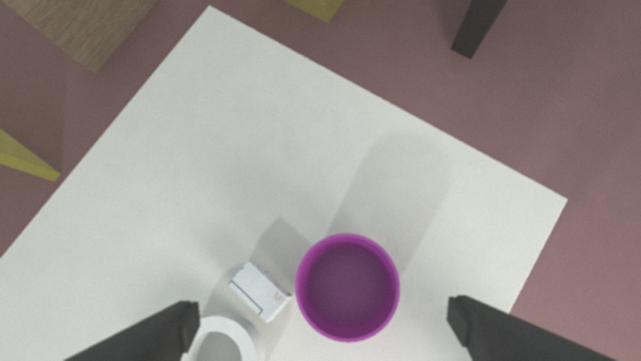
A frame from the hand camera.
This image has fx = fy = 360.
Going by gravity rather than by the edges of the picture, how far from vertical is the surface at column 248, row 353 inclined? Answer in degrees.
89°
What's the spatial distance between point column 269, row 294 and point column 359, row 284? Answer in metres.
0.124 meters
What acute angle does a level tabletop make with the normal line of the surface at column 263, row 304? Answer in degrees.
90°
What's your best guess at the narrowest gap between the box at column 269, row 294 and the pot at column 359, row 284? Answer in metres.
0.019 meters
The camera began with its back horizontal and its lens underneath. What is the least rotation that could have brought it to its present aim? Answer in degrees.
16°
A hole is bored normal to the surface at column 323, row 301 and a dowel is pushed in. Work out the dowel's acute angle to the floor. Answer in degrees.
90°
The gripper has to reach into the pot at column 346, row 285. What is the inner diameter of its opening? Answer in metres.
0.111 meters
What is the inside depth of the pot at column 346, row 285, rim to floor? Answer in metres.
0.098 meters
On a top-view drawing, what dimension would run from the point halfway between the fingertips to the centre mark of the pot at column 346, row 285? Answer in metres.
0.007 meters
